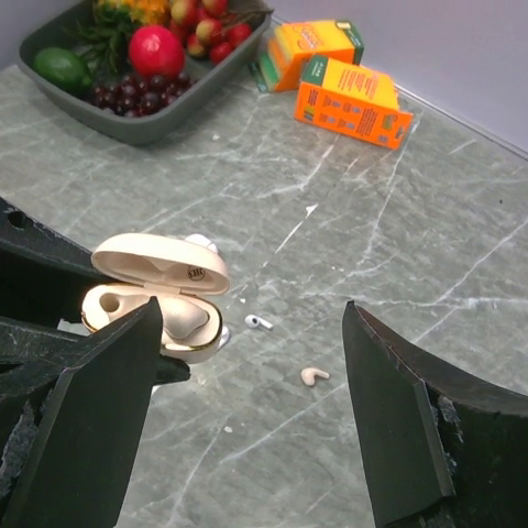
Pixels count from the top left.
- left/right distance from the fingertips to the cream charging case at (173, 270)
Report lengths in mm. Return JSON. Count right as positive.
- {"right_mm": -31}
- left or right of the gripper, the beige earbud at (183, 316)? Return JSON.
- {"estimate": "left"}
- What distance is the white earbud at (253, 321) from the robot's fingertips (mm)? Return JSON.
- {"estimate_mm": 341}
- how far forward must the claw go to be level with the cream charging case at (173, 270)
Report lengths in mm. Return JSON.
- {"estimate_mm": 26}
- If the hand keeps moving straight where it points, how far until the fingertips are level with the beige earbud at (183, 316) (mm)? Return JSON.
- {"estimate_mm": 7}
